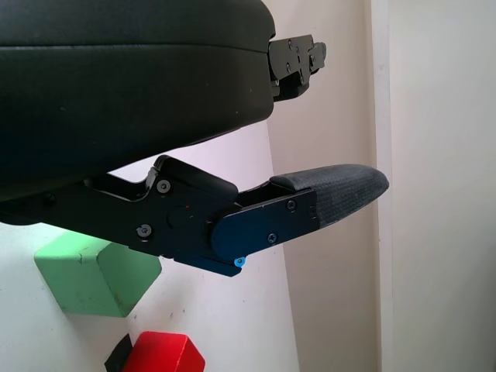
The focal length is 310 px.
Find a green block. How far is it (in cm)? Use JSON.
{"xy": [95, 277], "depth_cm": 16.6}
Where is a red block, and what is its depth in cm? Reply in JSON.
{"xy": [157, 352], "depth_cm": 23.7}
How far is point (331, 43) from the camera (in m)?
0.555
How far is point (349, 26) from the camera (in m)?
0.541
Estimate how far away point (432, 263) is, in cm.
70.5
